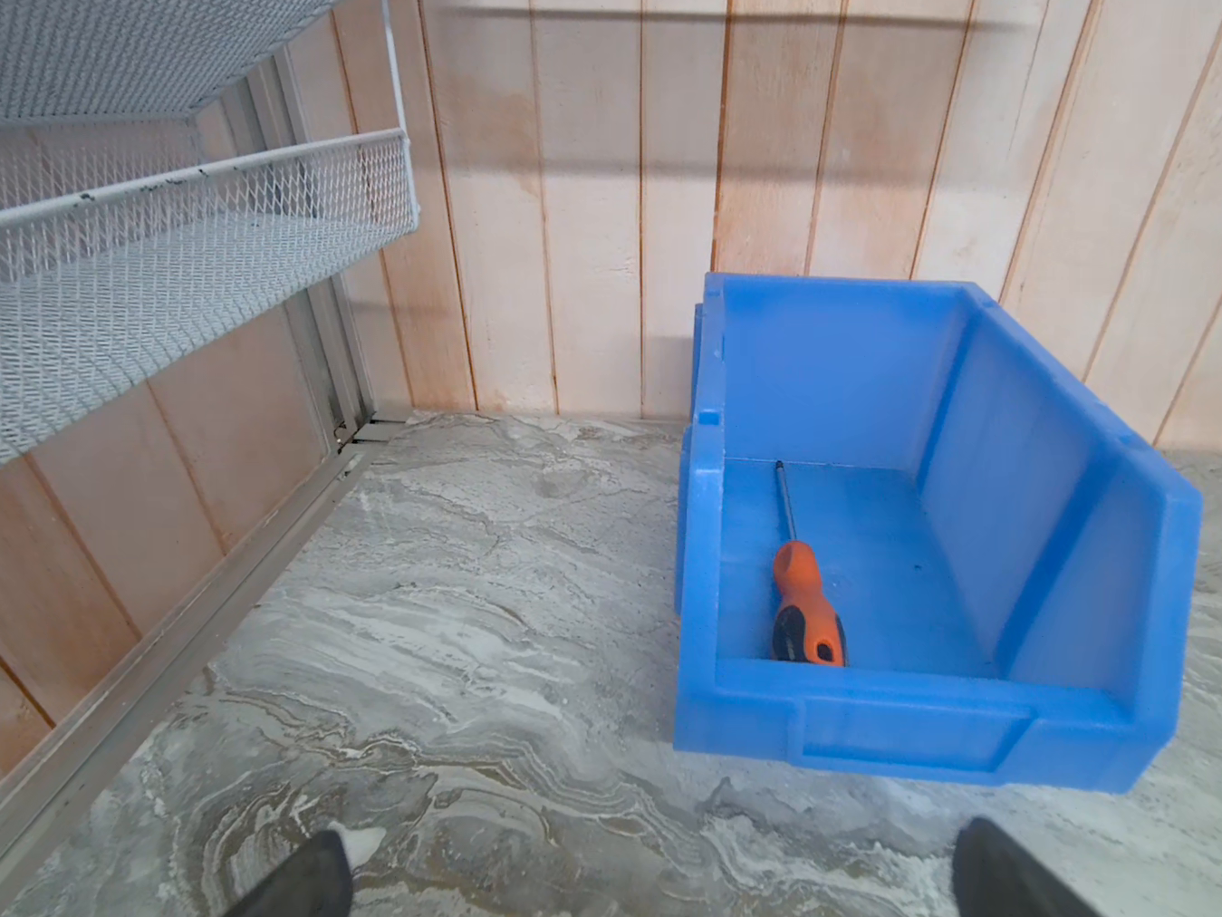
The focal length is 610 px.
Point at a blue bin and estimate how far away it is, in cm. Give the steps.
Position in the image: (909, 728)
Edges: (680, 507), (1197, 555)
Apparent size = √((1197 − 680)² + (555 − 507)²) = 519 px
Physical size ≈ 15.6 cm
Distance = focal length × physical size / apparent size = 610 × 15.6 / 519 = 18.3 cm
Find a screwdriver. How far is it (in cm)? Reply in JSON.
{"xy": [801, 599], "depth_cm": 26.2}
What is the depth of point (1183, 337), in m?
0.429
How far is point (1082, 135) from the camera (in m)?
0.372
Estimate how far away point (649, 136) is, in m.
0.385
